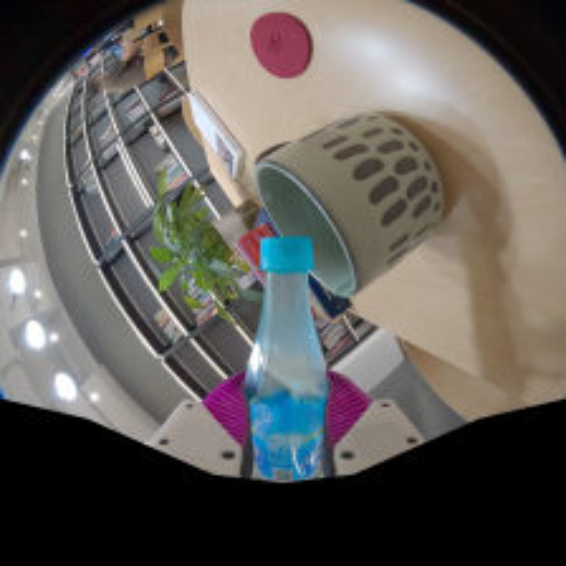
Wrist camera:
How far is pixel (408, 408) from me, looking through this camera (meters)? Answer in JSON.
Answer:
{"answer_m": 1.59}
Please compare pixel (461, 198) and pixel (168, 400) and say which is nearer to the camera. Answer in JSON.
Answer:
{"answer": "pixel (461, 198)"}
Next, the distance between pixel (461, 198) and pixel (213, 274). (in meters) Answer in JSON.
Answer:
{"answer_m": 0.58}
